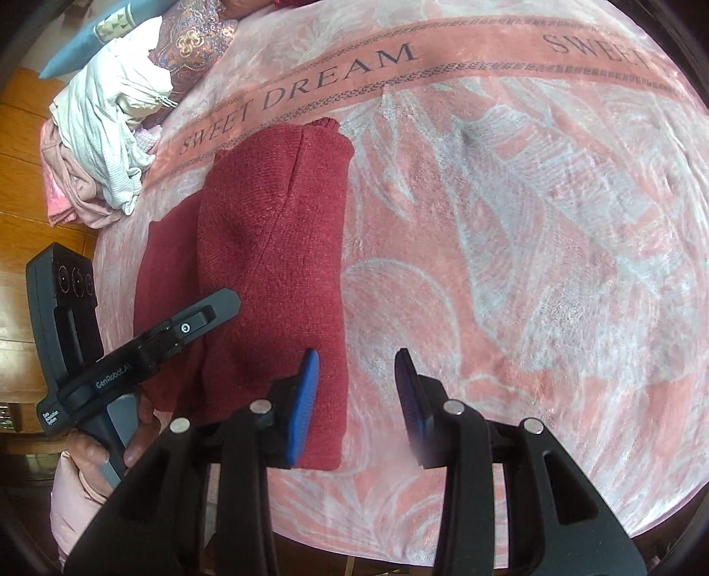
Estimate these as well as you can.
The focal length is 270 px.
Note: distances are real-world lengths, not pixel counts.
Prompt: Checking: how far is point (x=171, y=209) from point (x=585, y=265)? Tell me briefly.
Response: About 497 mm apart.

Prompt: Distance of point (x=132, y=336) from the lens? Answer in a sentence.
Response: It's about 377 mm away.

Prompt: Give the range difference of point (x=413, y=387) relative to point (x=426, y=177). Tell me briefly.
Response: Just about -103 mm.

